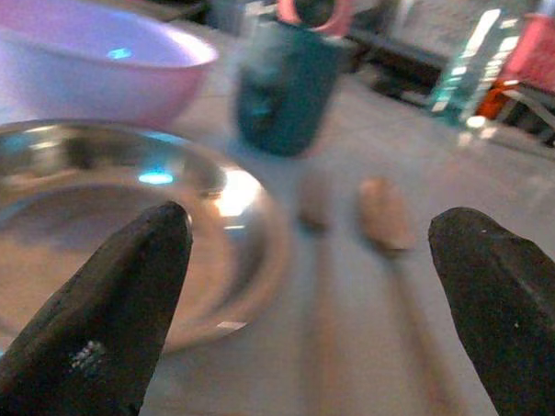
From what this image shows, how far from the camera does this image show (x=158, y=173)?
19.6 cm

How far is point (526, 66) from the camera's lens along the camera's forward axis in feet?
2.296

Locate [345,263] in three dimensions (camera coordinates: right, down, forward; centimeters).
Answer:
(3.8, 3.0, 20.5)

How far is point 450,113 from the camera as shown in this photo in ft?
1.882

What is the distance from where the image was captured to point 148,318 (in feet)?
0.237

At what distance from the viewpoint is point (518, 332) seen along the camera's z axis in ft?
0.210

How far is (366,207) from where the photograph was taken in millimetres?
234

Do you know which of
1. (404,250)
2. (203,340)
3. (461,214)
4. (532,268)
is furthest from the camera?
(404,250)

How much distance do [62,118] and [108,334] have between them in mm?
156

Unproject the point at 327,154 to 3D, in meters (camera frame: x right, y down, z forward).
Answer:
(0.044, -0.047, 0.326)

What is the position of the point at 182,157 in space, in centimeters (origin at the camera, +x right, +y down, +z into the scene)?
(-5.0, -2.7, 19.7)

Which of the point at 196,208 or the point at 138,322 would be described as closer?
the point at 138,322

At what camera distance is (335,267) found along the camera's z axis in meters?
0.198

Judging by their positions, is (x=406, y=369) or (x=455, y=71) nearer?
(x=406, y=369)

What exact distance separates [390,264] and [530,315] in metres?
0.157

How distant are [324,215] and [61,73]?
161 mm

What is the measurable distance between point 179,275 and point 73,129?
12.9 cm

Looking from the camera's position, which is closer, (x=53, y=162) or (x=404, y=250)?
(x=53, y=162)

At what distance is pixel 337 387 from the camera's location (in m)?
0.138

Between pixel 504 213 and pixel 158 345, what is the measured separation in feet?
1.154

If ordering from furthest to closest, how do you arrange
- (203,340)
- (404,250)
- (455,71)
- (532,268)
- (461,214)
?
(455,71) → (404,250) → (203,340) → (461,214) → (532,268)

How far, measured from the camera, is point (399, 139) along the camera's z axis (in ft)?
1.418

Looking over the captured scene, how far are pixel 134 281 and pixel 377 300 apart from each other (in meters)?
0.145
